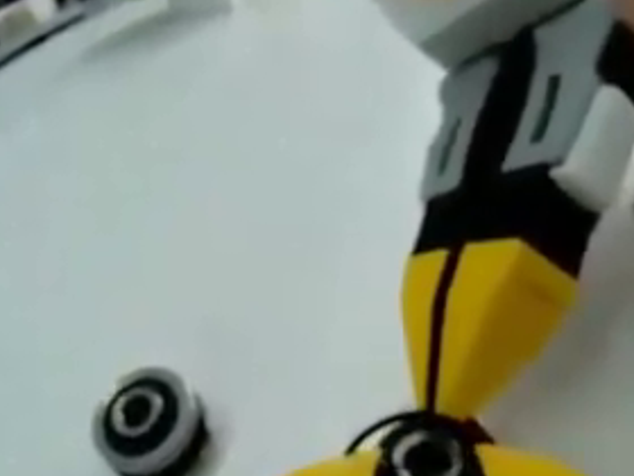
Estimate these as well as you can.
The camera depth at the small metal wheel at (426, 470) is 12 cm.
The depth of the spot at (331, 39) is 48 cm.
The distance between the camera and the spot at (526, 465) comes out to 9 cm.
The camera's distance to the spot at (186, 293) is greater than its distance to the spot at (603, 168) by 12 cm.
